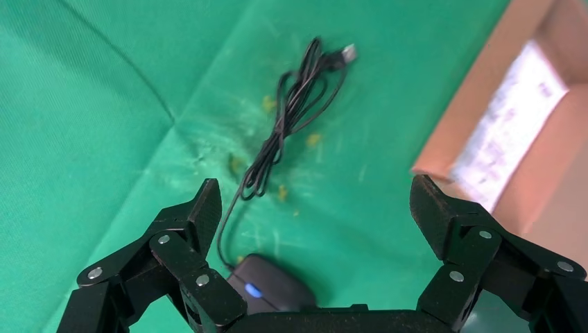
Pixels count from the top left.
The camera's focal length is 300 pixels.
In this image, which is closer: the point at (19,62) or the point at (426,252)?
=> The closer one is the point at (19,62).
Work out how far the point at (301,270) is from the camera's viewpoint.
=> Looks like 32.0 centimetres.
what is distance of the point at (218,287) to the camera
=> About 7.9 centimetres from the camera.
